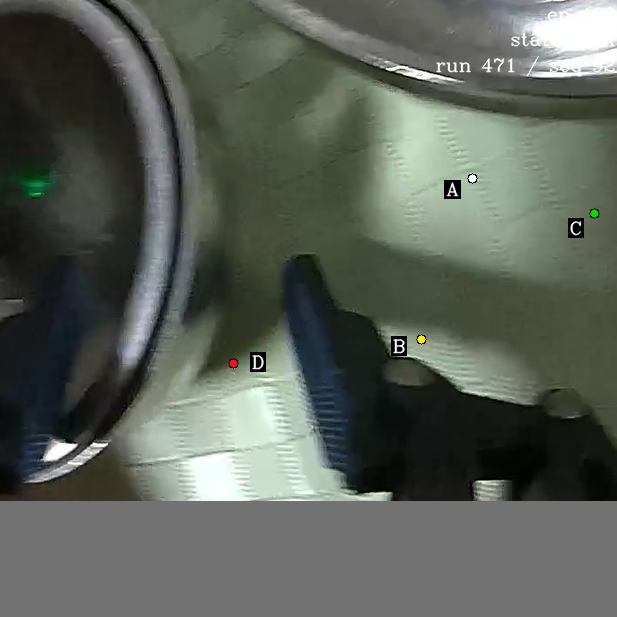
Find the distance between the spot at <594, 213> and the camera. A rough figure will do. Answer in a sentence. Along the camera's viewing axis, the spot at <594, 213> is 12 cm out.
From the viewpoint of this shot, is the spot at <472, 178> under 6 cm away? no
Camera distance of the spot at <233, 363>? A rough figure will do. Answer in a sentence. The spot at <233, 363> has a depth from the camera of 14 cm.
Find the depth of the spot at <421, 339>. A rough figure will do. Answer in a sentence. Seen from the camera, the spot at <421, 339> lies at a depth of 13 cm.
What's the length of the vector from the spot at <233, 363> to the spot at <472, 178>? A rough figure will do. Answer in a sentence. From the spot at <233, 363> to the spot at <472, 178> it is 8 cm.
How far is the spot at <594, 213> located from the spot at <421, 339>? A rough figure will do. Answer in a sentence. Between the spot at <594, 213> and the spot at <421, 339>, the distance is 5 cm.
